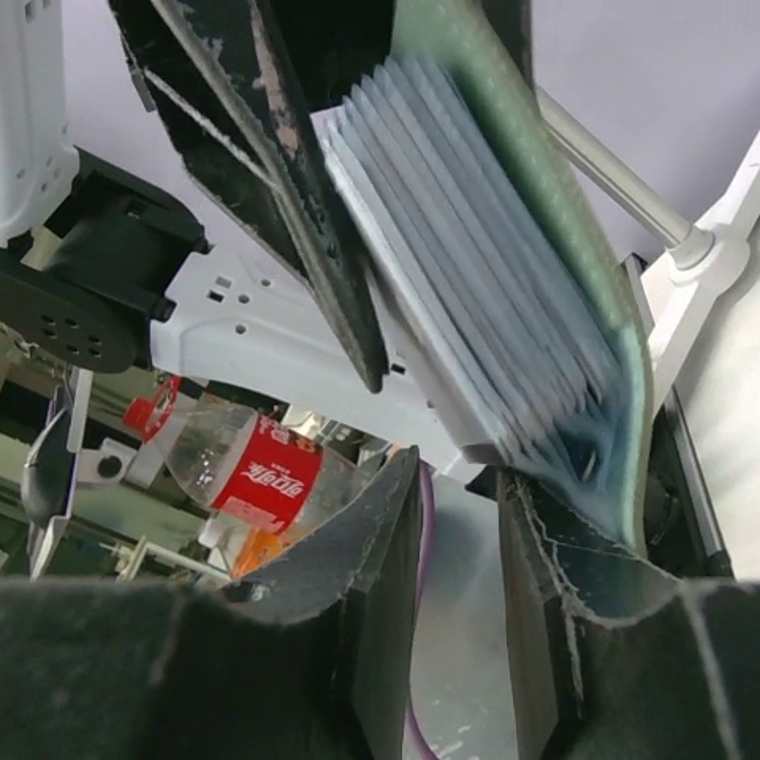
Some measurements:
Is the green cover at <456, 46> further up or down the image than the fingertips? The green cover at <456, 46> is further up in the image.
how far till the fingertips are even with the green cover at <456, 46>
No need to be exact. 0.04 meters more.
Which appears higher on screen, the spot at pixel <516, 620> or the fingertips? In the image, the fingertips appear higher than the spot at pixel <516, 620>.
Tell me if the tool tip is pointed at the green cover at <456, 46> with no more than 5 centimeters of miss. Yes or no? no
